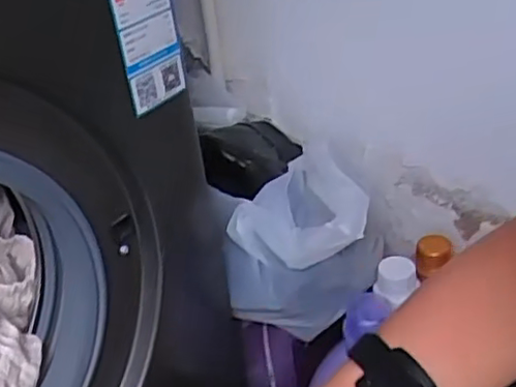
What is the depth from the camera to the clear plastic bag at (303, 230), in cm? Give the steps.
Edge pixels: (232, 313), (368, 197)
Physical span across the view: about 20.0 cm
Span in the image = sqrt((368 - 232)^2 + (313 - 197)^2) = 179 px
Focal length: about 660 px
Depth = focal length * physical span / span in the image = 660 * 20.0 / 179 = 73.7 cm
